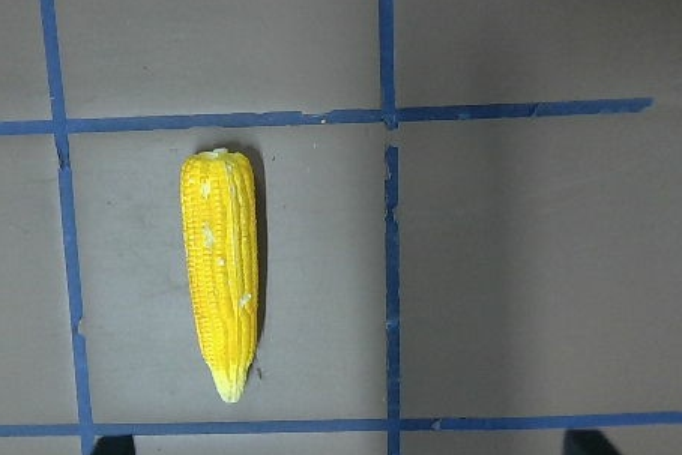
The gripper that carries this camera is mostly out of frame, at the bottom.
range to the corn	47 centimetres
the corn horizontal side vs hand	Left
